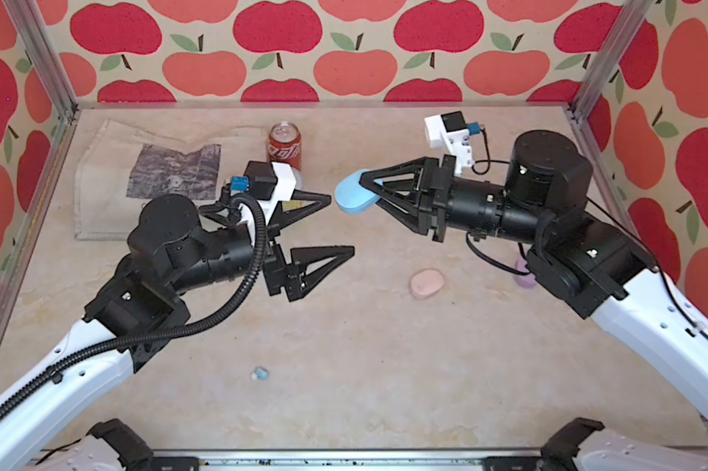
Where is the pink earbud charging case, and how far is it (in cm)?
(424, 284), 92.8 cm
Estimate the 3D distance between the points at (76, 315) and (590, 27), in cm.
114.0
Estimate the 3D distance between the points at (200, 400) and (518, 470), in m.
0.474
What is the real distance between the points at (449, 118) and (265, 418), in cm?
52.7
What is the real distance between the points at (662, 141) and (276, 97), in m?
0.786
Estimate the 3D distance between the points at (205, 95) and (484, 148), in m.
0.797
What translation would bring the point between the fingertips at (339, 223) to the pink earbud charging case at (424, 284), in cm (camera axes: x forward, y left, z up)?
30.3, -17.1, -14.3
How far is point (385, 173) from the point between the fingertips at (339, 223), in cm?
7.9
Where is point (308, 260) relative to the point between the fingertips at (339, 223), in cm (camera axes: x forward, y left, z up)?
-6.8, 3.8, -2.9
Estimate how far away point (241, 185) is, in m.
0.536
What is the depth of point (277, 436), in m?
0.797
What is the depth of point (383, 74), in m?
1.220
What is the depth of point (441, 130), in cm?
63.5
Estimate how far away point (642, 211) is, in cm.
105.0
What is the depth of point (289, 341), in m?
0.890
